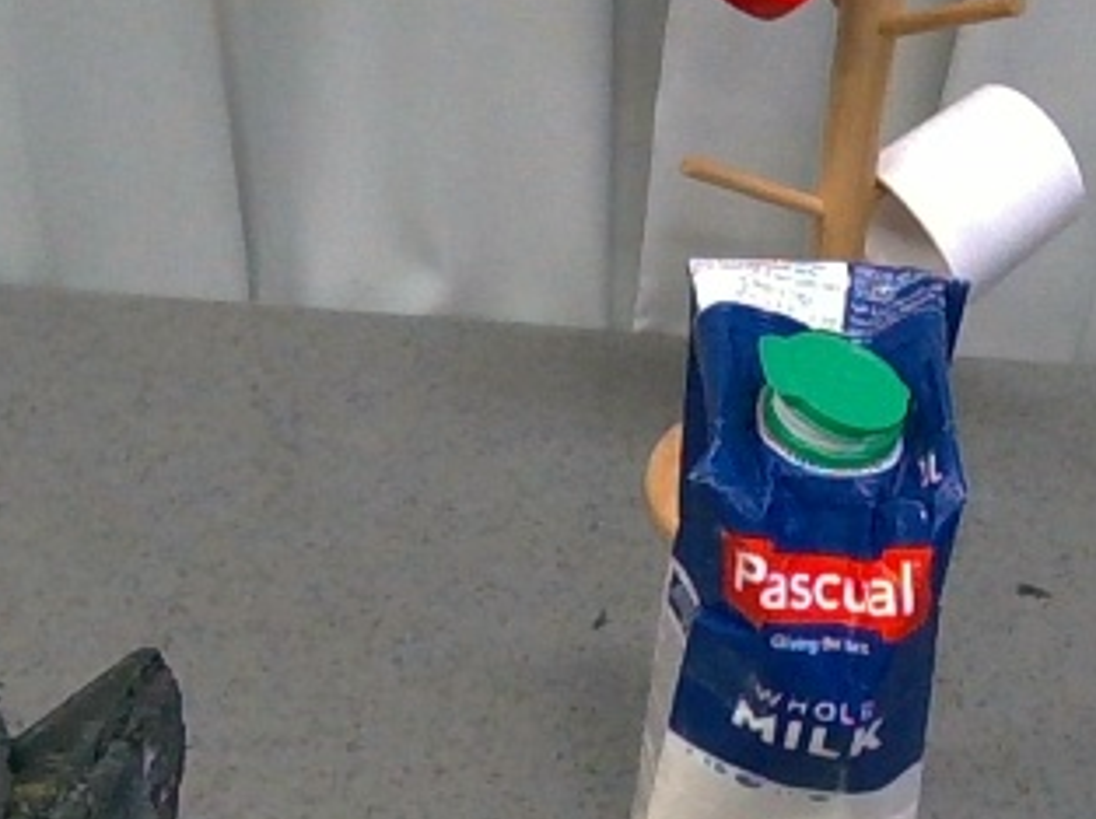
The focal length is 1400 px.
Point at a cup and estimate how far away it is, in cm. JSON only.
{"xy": [982, 183], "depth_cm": 50.9}
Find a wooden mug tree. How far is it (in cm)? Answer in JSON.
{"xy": [873, 22], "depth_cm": 47.2}
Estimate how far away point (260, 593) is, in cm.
52.9
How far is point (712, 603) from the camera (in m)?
0.31
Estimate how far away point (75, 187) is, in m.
0.69
